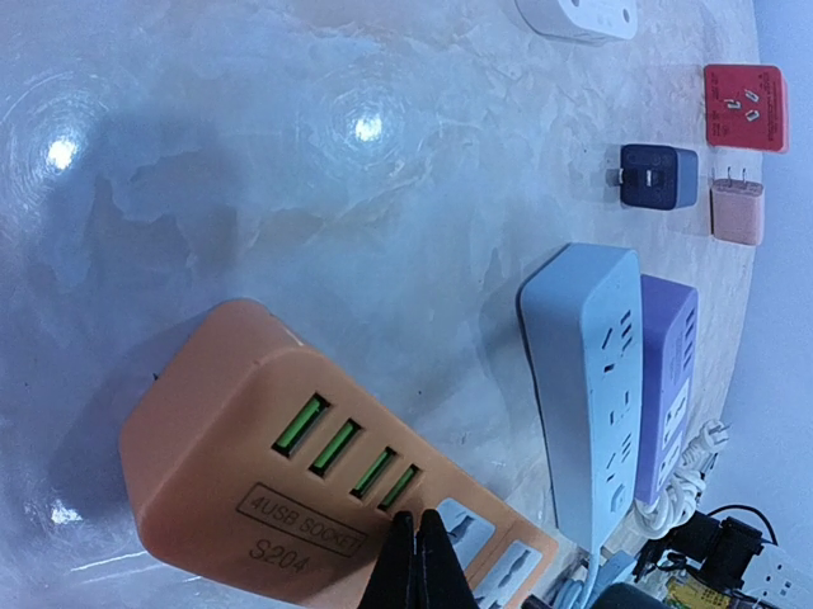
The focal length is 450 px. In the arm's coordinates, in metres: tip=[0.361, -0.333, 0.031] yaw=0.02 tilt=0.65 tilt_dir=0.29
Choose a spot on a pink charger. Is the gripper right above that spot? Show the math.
Pink charger: at (738, 199)
Spot straight below the gripper: (341, 460)
Error right in the picture: about 0.311 m
Error up in the picture: about 0.070 m
Picture right, in the arm's axes = (cos(yaw), sin(yaw)) = (cos(0.02), sin(0.02)) = (1.000, 0.020)
Picture up, in the arm's axes = (-sin(yaw), cos(yaw)) = (-0.020, 1.000)
Move = error right * picture right + error up * picture up = 0.311 * (1.000, 0.020) + 0.070 * (-0.020, 1.000) = (0.310, 0.076) m
Target = tip + move = (0.361, -0.333) + (0.310, 0.076) = (0.671, -0.257) m
Distance to move = sqrt(0.310^2 + 0.076^2) = 0.319 m
Lined up (within 0.02 m)? 0.319 >= 0.02, so no
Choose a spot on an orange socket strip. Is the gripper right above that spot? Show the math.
Orange socket strip: at (269, 472)
Spot straight below the gripper: (341, 460)
Error right in the picture: about -0.029 m
Error up in the picture: about 0.029 m, after correcting for the viewing angle (in raw pixels, the point is below the landing spot)
Picture right, in the arm's axes = (cos(yaw), sin(yaw)) = (cos(0.02), sin(0.02)) = (1.000, 0.020)
Picture up, in the arm's axes = (-sin(yaw), cos(yaw)) = (-0.020, 1.000)
Move = error right * picture right + error up * picture up = -0.029 * (1.000, 0.020) + 0.029 * (-0.020, 1.000) = (-0.030, 0.028) m
Target = tip + move = (0.361, -0.333) + (-0.030, 0.028) = (0.331, -0.305) m
Distance to move = sqrt((-0.030)^2 + 0.028^2) = 0.041 m
Lined up (within 0.02 m)? 0.041 >= 0.02, so no
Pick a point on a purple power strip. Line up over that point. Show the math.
Purple power strip: at (670, 303)
Spot straight below the gripper: (341, 460)
Error right in the picture: about 0.163 m
Error up in the picture: about 0.019 m
Picture right, in the arm's axes = (cos(yaw), sin(yaw)) = (cos(0.02), sin(0.02)) = (1.000, 0.020)
Picture up, in the arm's axes = (-sin(yaw), cos(yaw)) = (-0.020, 1.000)
Move = error right * picture right + error up * picture up = 0.163 * (1.000, 0.020) + 0.019 * (-0.020, 1.000) = (0.163, 0.022) m
Target = tip + move = (0.361, -0.333) + (0.163, 0.022) = (0.524, -0.311) m
Distance to move = sqrt(0.163^2 + 0.022^2) = 0.164 m
Lined up before moving (within 0.02 m)? 0.164 >= 0.02, so no
